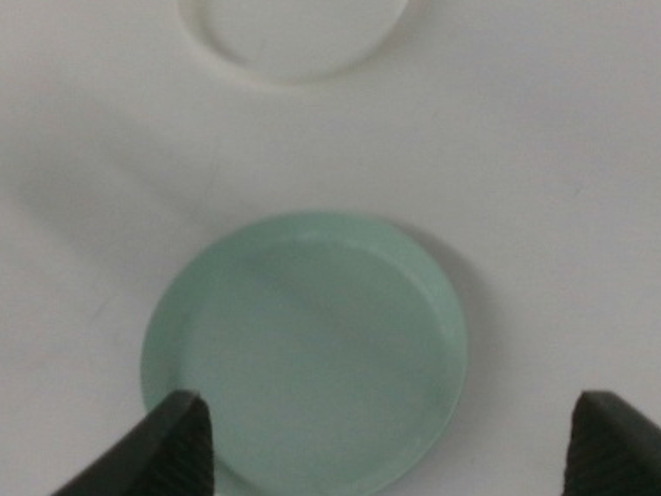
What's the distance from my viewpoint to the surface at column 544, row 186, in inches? 20.0 in
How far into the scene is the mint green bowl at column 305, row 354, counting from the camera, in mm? 462 mm
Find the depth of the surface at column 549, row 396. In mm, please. 437 mm
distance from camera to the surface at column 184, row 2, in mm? 625 mm
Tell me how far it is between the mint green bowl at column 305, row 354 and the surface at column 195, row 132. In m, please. 0.199 m
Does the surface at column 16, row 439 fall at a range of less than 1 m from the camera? yes
